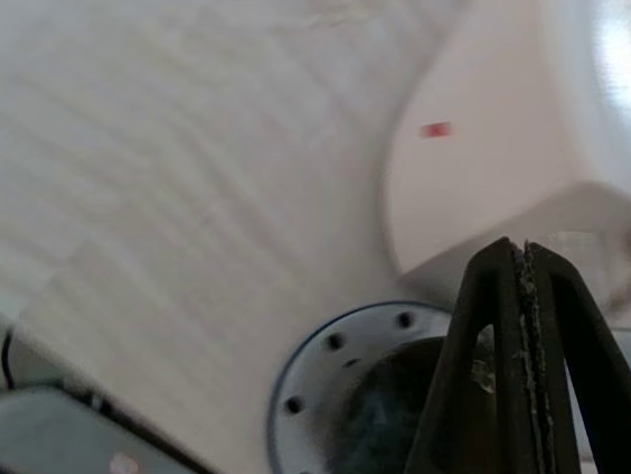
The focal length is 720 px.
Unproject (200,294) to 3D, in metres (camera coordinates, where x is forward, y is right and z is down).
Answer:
(0.381, -0.057, 0.030)

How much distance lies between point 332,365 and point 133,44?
0.20 meters

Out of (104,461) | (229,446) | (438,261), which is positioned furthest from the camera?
(104,461)

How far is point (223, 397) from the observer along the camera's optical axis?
372 millimetres

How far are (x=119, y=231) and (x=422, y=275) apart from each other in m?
0.15

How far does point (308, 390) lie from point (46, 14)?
0.23 meters

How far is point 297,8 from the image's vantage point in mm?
414

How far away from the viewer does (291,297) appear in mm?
385

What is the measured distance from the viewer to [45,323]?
1.218 ft

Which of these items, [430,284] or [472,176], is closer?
[472,176]

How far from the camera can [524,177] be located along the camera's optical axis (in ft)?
0.65

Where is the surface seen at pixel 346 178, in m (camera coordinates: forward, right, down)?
(0.400, 0.017, -0.031)

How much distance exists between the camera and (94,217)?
383 millimetres

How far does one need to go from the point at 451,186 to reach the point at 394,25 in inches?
7.35

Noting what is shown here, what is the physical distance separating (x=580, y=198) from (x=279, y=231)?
0.24 metres

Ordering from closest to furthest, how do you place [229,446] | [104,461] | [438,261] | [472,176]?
[472,176] → [438,261] → [229,446] → [104,461]

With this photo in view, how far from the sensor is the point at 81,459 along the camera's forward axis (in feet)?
2.92

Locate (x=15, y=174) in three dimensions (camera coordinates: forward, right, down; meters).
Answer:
(0.382, -0.143, -0.029)

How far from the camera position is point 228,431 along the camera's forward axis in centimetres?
36.9

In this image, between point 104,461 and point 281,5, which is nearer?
point 281,5

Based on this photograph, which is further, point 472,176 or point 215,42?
point 215,42

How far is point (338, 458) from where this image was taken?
1.041 ft

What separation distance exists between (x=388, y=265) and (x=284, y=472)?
0.13 meters
